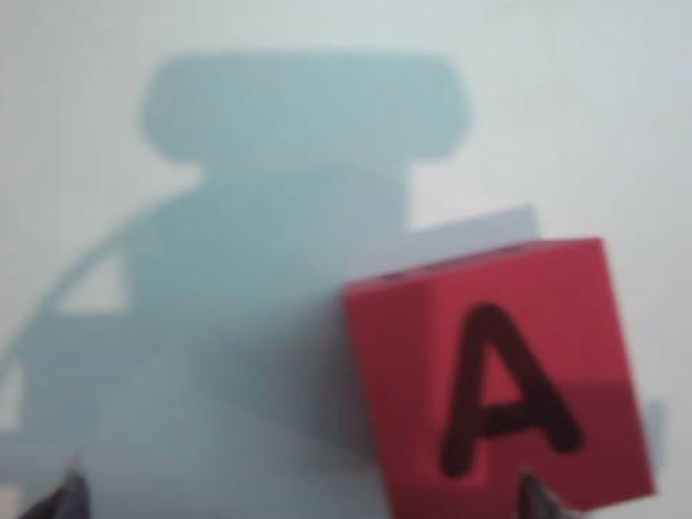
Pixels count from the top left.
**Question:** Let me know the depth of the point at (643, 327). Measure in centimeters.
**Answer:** Roughly 17.4cm.

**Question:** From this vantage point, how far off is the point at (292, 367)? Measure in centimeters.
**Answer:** 17.1cm.

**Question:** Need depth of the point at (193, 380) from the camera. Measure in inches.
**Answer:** Depth: 6.7in.

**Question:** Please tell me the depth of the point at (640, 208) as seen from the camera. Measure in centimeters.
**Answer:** It's 17.3cm away.

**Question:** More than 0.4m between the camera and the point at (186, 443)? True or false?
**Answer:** false

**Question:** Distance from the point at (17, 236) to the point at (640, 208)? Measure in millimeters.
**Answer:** 165mm

